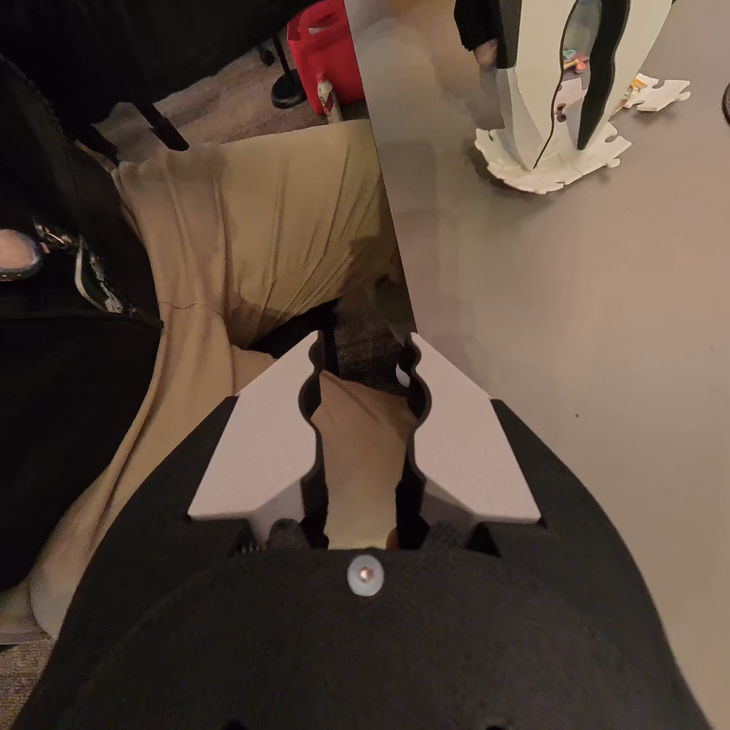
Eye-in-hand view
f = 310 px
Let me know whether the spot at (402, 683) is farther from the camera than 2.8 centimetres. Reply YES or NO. YES
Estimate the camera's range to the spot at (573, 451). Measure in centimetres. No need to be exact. Around 14 centimetres
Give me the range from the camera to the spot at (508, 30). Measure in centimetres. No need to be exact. Around 14 centimetres
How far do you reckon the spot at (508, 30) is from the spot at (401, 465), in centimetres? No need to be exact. Around 22 centimetres
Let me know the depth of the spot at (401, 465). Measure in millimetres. Around 192 millimetres
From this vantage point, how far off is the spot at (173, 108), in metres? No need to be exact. Around 1.77 metres
